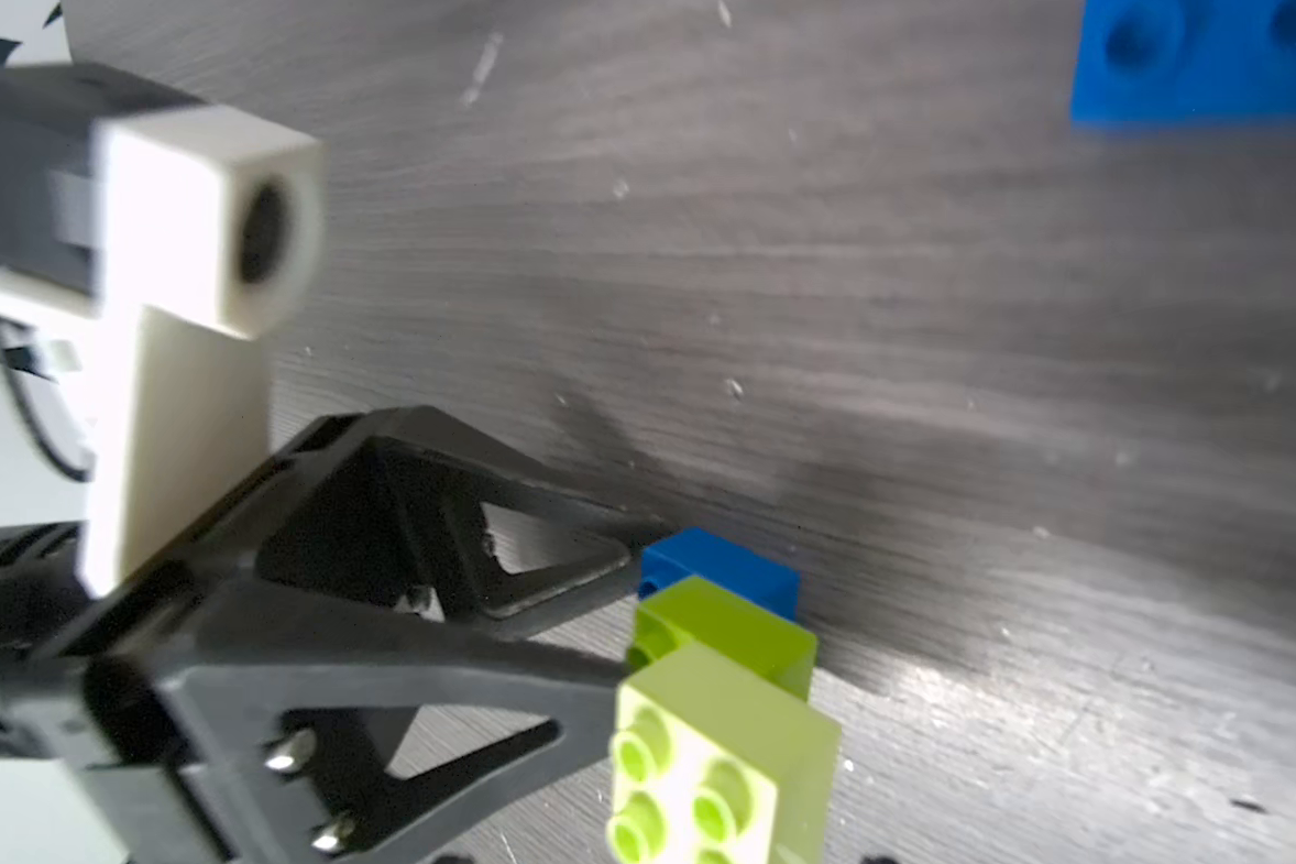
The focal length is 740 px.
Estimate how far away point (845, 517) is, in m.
0.15
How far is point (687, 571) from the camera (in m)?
0.17
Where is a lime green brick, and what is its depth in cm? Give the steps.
Position in the image: (722, 751)
Edge pixels: (614, 736), (821, 857)
Apparent span = √((821 - 614)² + (857 - 736)²) = 240 px
Actual span ≈ 3.8 cm
Depth = focal length × actual span / apparent span = 740 × 3.8 / 240 = 11.7 cm
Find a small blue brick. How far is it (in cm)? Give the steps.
Position in the image: (751, 577)
Edge pixels: (642, 560), (800, 582)
Apparent span = √((800 - 642)² + (582 - 560)²) = 160 px
Actual span ≈ 3.7 cm
Depth = focal length × actual span / apparent span = 740 × 3.7 / 160 = 17.1 cm
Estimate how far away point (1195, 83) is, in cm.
8.7
